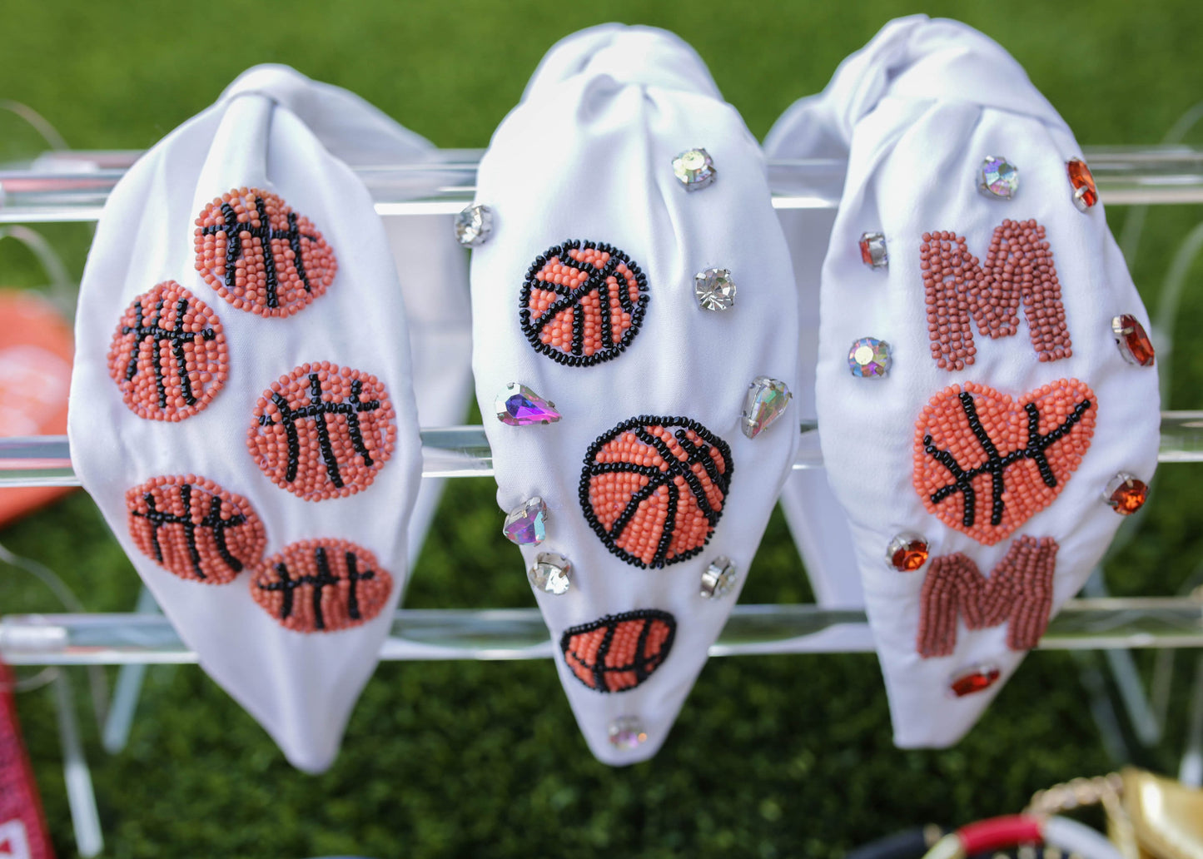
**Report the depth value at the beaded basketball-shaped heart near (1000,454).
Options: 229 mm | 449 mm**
229 mm

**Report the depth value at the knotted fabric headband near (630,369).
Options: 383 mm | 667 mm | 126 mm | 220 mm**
220 mm

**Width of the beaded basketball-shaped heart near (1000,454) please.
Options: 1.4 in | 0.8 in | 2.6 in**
1.4 in

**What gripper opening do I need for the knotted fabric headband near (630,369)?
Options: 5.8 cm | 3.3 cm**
5.8 cm

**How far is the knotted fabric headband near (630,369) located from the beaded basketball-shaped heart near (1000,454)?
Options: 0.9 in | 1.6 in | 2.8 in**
2.8 in

